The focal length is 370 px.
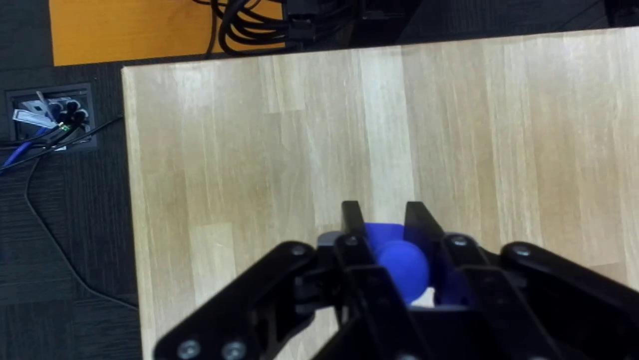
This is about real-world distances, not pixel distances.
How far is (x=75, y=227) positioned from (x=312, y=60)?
1.054 meters

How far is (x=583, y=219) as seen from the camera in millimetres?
249

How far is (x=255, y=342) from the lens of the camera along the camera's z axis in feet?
0.298

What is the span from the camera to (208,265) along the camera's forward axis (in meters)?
0.244

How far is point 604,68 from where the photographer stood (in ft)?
0.823

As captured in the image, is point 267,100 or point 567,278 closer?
point 567,278

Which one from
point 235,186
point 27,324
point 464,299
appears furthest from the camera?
point 27,324

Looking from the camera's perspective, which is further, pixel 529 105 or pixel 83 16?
pixel 83 16

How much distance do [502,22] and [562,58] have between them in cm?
107.9

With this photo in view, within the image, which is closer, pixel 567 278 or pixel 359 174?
pixel 567 278

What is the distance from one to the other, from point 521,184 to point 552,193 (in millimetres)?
22

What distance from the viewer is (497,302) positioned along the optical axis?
0.090 metres

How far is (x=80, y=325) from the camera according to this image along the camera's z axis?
101.6 centimetres

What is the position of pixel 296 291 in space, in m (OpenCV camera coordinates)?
(-0.007, 0.035, 0.116)

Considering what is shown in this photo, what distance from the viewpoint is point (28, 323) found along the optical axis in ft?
3.324

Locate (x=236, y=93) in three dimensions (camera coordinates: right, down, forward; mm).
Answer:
(-55, -58, 244)

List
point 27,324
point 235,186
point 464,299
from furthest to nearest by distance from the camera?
point 27,324 > point 235,186 > point 464,299

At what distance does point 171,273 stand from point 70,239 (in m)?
0.988

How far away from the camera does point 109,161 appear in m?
1.034

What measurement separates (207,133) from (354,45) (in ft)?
1.549

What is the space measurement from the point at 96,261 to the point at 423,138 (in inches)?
42.11

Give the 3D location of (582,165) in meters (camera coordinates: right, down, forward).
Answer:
(0.180, -0.011, 0.250)

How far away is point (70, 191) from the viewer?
102.8 cm
